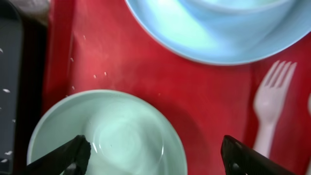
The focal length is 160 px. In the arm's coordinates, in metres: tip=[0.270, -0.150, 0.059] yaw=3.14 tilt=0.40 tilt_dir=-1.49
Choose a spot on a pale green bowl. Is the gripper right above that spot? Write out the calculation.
Pale green bowl: pixel (112, 136)
Going straight down, the gripper lands at: (156, 120)
Error right in the image ≈ -0.046 m
Error up in the image ≈ -0.021 m
Image right, in the arm's axes = (cos(yaw), sin(yaw)) = (cos(3.14), sin(3.14)) = (-1.000, 0.002)
Image up, in the arm's axes = (-sin(yaw), cos(yaw)) = (-0.002, -1.000)
Move = error right × image right + error up × image up = -0.046 × (-1.000, 0.002) + (-0.021) × (-0.002, -1.000) = (0.046, 0.021) m
Goal = tip + move = (0.270, -0.150) + (0.046, 0.021) = (0.316, -0.129) m
Length of the move = √(0.046² + 0.021²) = 0.051 m
Lined up (within 0.02 m)? 0.051 ≥ 0.02, so no
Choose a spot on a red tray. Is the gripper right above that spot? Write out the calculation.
Red tray: pixel (146, 73)
Going straight down, the gripper lands at: (156, 120)
Error right in the image ≈ -0.012 m
Error up in the image ≈ 0.044 m
Image right, in the arm's axes = (cos(yaw), sin(yaw)) = (cos(3.14), sin(3.14)) = (-1.000, 0.002)
Image up, in the arm's axes = (-sin(yaw), cos(yaw)) = (-0.002, -1.000)
Move = error right × image right + error up × image up = -0.012 × (-1.000, 0.002) + 0.044 × (-0.002, -1.000) = (0.012, -0.044) m
Goal = tip + move = (0.270, -0.150) + (0.012, -0.044) = (0.282, -0.194) m
Length of the move = √(0.012² + (-0.044)²) = 0.046 m
Lined up (within 0.02 m)? 0.046 ≥ 0.02, so no
